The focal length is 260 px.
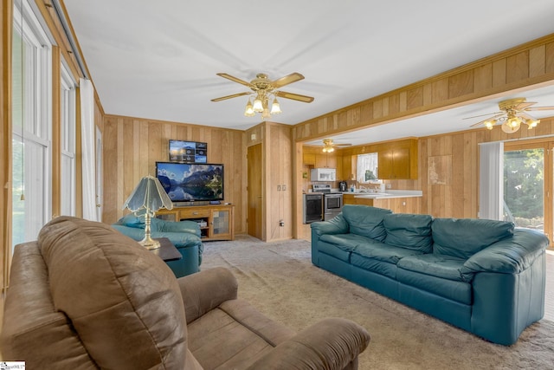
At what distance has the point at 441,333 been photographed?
2.09 meters

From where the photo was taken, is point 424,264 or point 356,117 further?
point 356,117

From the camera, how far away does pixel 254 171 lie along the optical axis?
571cm

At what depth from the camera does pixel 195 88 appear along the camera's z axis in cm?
335

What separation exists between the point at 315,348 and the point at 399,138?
260 inches

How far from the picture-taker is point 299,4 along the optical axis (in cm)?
179

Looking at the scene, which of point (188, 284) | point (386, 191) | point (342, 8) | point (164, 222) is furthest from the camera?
point (386, 191)

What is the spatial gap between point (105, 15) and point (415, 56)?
107 inches

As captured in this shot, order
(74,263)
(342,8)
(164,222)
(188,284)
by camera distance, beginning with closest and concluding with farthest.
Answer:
(74,263)
(188,284)
(342,8)
(164,222)

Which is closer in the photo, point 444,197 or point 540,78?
point 540,78

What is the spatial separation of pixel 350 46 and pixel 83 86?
255cm

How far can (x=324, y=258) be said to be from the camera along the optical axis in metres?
3.54

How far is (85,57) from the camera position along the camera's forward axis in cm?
250

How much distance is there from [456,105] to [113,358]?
354 centimetres

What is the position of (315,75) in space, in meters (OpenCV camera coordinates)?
(0.44, -1.25, 2.94)

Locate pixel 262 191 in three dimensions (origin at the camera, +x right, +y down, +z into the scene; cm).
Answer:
(-30, 13, 537)

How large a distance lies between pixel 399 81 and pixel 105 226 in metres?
3.34

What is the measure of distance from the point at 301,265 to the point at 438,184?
14.2 ft

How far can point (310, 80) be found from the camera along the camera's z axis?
306cm

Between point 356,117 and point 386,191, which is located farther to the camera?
point 386,191

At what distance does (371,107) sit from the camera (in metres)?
3.74

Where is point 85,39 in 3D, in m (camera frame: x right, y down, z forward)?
(-1.65, -1.25, 2.20)

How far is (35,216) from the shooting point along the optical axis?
174 centimetres
